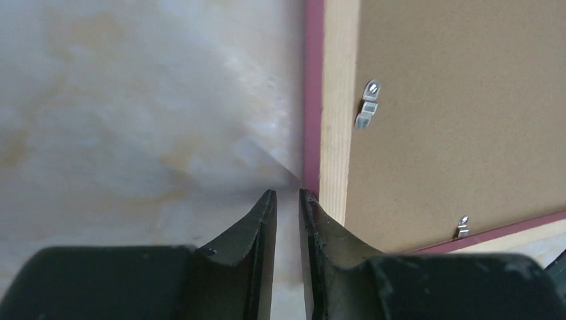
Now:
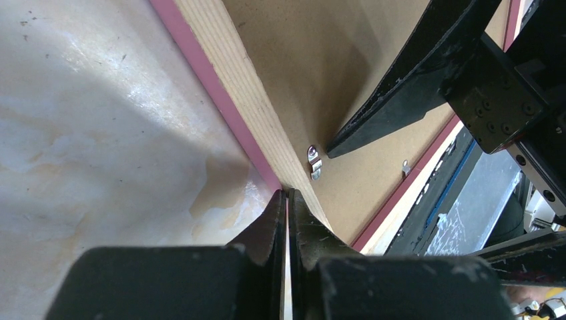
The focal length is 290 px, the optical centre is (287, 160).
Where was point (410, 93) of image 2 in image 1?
moved
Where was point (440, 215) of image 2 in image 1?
out of view
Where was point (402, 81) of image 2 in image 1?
moved
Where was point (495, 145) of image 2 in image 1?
moved
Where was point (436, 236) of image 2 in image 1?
out of view
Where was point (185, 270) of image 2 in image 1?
on the gripper
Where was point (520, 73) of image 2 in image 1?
out of view
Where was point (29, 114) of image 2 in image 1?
[264, 133]
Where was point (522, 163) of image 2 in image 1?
out of view
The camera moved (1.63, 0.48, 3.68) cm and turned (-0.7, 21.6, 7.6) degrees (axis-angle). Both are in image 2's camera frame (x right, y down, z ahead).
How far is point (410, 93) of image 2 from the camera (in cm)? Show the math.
Match in image 1: it moved, so can't triangulate
Depth ≈ 14.2 cm
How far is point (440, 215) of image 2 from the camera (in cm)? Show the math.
Match in image 1: out of view, so can't triangulate
Depth ≈ 39.4 cm
